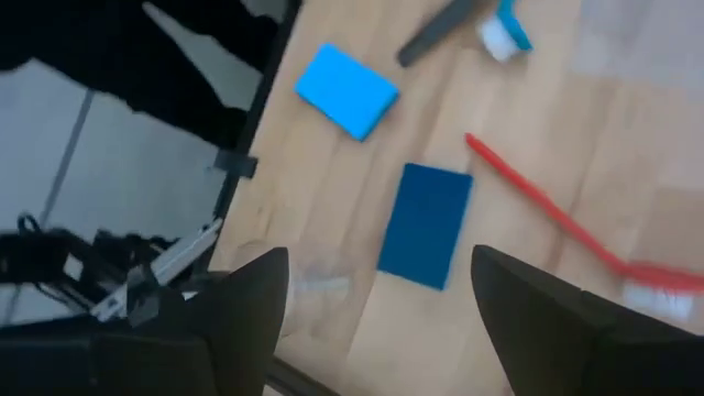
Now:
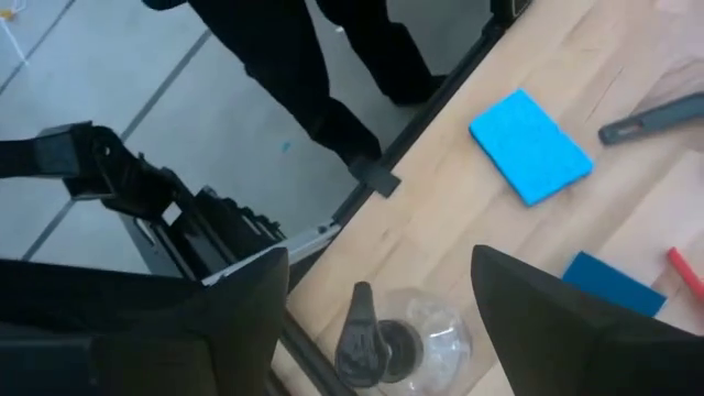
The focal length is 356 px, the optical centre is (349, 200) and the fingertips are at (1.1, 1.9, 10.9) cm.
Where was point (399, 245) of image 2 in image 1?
[274, 214]
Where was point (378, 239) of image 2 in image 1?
[256, 216]
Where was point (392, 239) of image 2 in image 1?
[266, 211]
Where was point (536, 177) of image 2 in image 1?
[358, 114]
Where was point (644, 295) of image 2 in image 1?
[457, 180]
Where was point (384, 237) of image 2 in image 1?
[260, 212]
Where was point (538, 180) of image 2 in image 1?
[360, 116]
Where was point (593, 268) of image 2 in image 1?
[419, 174]
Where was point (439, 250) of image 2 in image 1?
[306, 205]
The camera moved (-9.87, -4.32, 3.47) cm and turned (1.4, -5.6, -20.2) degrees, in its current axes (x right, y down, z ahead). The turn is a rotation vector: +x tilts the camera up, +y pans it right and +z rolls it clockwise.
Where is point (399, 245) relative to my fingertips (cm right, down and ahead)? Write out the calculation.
Match in image 1: (274, 214)
Lens distortion: small
With the camera's turn undone = (274, 214) rotated by (-1.4, 5.6, 20.2) degrees = (307, 202)
Shift in x = 307 - 399 = -92 px
Pixels from centre = 307 - 349 = -42 px
Depth = (focal length · move right - pixels from centre · move ahead) / shift = (356 · (-9.87) - (-42) · 3.47) / (-92) = (-3513.72 - (-145.74)) / (-92) = -3367.98 / (-92) = 36.6 cm
Right of the camera = (x - centre x) · depth / focal length = (399 - 349) · 36.6 / 356 = 5.1 cm
Down from the camera = (y - centre y) · depth / focal length = (245 - 200) · 36.6 / 356 = 4.6 cm
Offset = (right, down, depth) - fingertips = (5.1, 4.6, 36.6) - (1.1, 1.9, 10.9) = (4.0, 2.7, 25.7) cm
Between the fingers? no
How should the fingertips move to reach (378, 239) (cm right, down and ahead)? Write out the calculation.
Match in image 1: (256, 216)
Lens distortion: small
With the camera's turn undone = (256, 216) rotated by (-1.4, 5.6, 20.2) degrees = (290, 198)
Shift in x = 290 - 378 = -88 px
Pixels from centre = 290 - 349 = -59 px
Depth = (focal length · move right - pixels from centre · move ahead) / shift = (356 · (-9.87) - (-59) · 3.47) / (-88) = (-3513.72 - (-204.73)) / (-88) = -3308.99 / (-88) = 37.6 cm
Right of the camera = (x - centre x) · depth / focal length = (378 - 349) · 37.6 / 356 = 3.1 cm
Down from the camera = (y - centre y) · depth / focal length = (239 - 200) · 37.6 / 356 = 4.1 cm
Offset = (right, down, depth) - fingertips = (3.1, 4.1, 37.6) - (1.1, 1.9, 10.9) = (2.0, 2.2, 26.7) cm
Between the fingers? no
